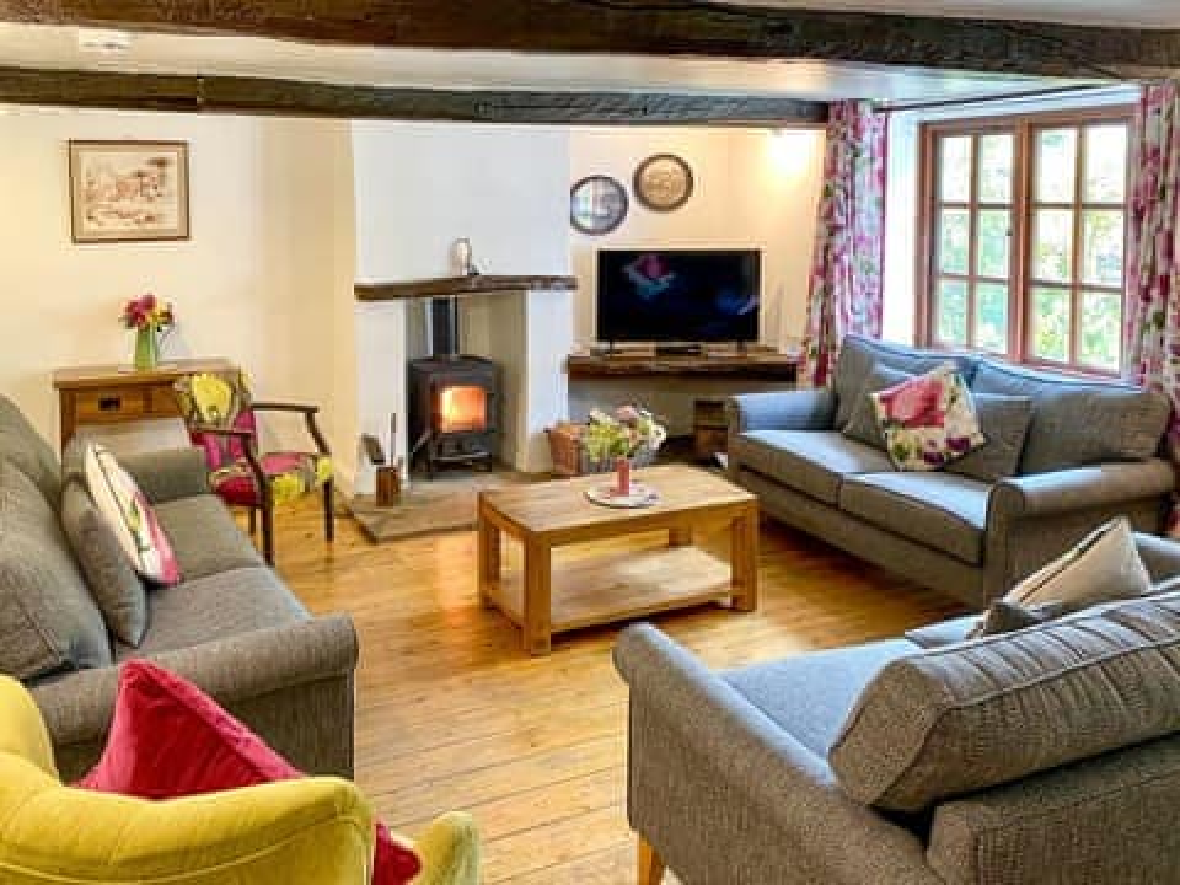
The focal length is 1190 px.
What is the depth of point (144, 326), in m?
5.97
